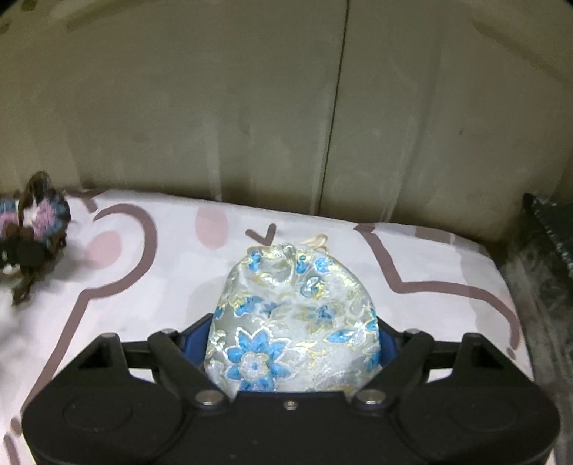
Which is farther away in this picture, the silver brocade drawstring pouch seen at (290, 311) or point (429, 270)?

Point (429, 270).

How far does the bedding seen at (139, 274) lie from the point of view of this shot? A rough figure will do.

18 centimetres.

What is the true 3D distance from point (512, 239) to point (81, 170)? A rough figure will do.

46 centimetres.

